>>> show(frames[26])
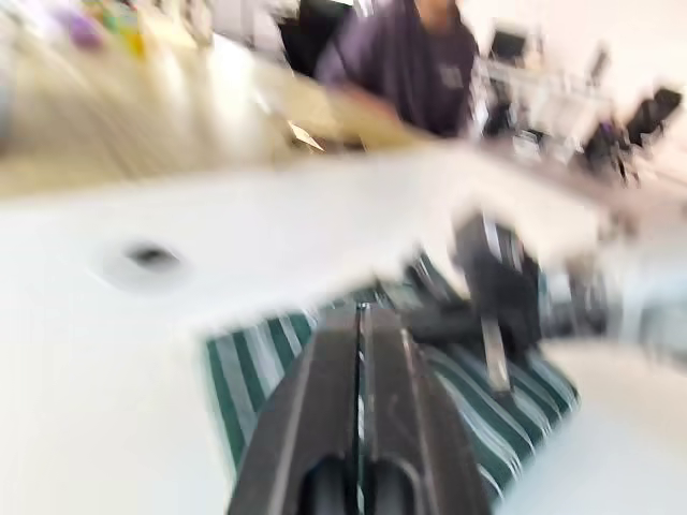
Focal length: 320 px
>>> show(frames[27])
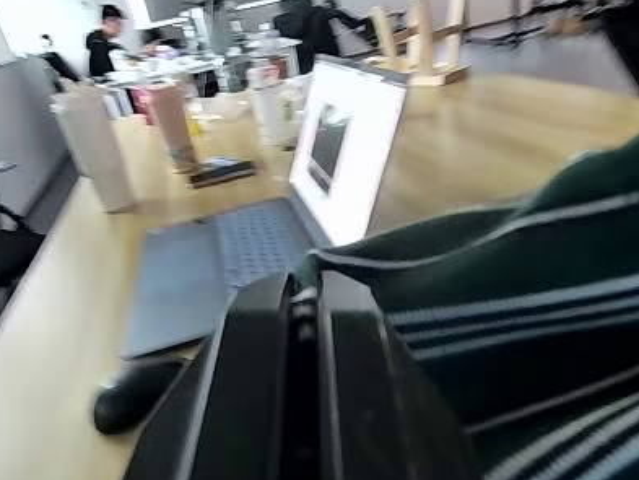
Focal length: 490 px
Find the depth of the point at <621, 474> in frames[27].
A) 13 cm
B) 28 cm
A
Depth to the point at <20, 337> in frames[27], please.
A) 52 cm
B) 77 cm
A
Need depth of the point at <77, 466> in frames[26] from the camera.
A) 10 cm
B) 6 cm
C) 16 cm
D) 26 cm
C
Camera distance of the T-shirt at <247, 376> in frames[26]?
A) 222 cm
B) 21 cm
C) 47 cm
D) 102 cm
B
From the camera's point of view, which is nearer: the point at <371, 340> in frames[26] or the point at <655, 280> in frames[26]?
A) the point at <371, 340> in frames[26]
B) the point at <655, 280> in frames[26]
A
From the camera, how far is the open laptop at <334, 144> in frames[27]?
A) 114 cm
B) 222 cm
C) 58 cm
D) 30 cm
C
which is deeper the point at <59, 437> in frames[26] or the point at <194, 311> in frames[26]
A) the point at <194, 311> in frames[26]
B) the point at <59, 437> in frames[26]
A
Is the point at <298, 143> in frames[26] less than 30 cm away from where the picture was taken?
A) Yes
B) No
B
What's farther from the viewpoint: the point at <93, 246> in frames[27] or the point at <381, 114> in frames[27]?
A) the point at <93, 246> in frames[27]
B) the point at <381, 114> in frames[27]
A
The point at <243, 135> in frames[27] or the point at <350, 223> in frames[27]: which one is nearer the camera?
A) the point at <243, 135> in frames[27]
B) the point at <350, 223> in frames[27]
B
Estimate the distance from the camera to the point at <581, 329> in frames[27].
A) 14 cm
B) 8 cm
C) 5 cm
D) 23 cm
A
